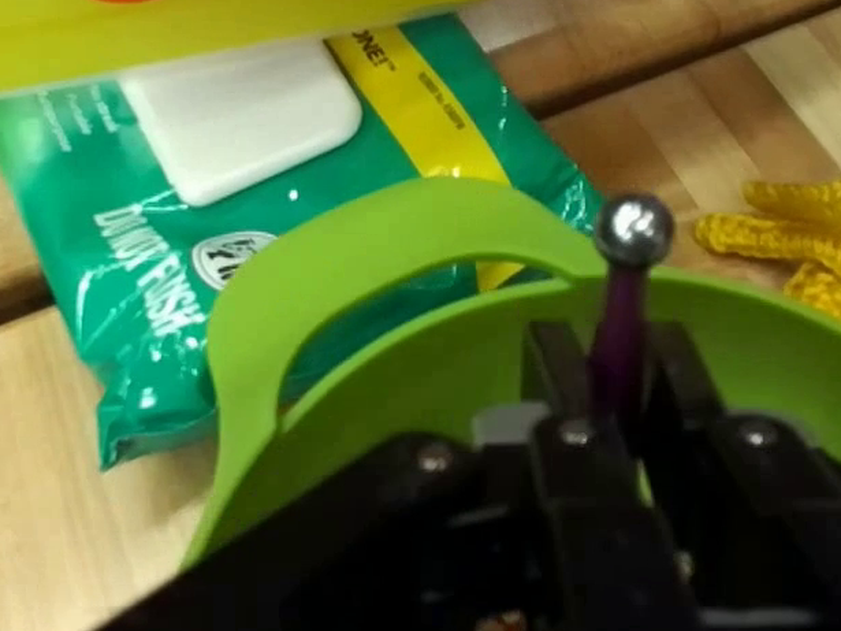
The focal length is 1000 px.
Please determine how far apart the green wipes packet seen at x=142, y=256 and the shiny metal ball seen at x=635, y=225 are. In inches, please.

6.8 inches

Width of the shiny metal ball please. In inches, please.

0.4 inches

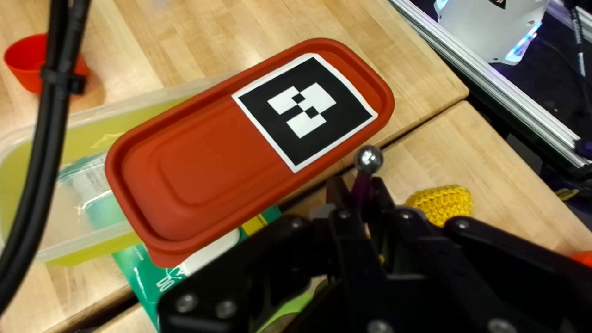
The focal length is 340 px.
Please determine how far apart the yellow knitted cloth seen at x=445, y=202 and the red lid seen at x=210, y=162 are. In inches, please.

8.9 inches

